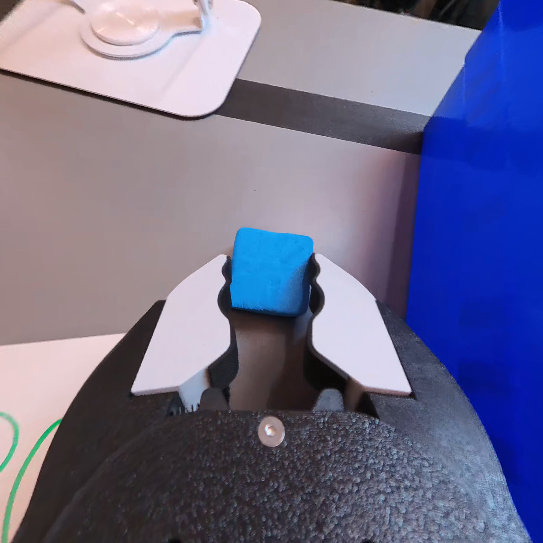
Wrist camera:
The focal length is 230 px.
Operator: distance from the small blue eraser at pixel (x=269, y=276) to pixel (x=302, y=104)? I need it in millimeters.
Robot: Somewhere around 175 mm.
Operator: What's the camera depth reading for the small blue eraser at pixel (x=269, y=276)? I need it in millimeters.
Robot: 134 mm from the camera.
Operator: Tell me how far into the scene pixel (x=64, y=418) sits, measured from the camera. I need it in millimeters.
Robot: I'd estimate 56 mm.
Operator: From the viewpoint of this shot, is pixel (x=302, y=104) under 100 mm away? Write 1 for yes and 0 for no.
Robot: 0
Operator: From where this photo was taken, how far away is pixel (x=57, y=391)? I need it in millimeters.
Robot: Maybe 134 mm.
Operator: distance camera pixel (x=268, y=355)
I need it in millimeters.
Robot: Estimated at 145 mm.
